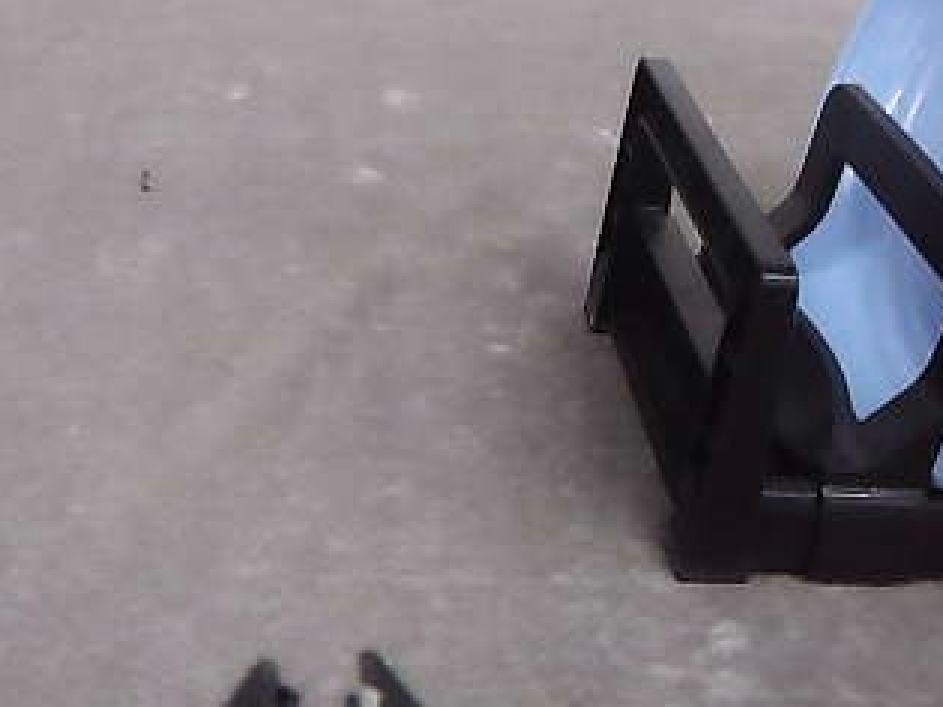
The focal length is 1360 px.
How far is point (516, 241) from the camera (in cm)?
44.5
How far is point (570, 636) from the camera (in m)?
0.29
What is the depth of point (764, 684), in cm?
28.4
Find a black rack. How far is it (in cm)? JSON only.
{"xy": [782, 483], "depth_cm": 30.7}
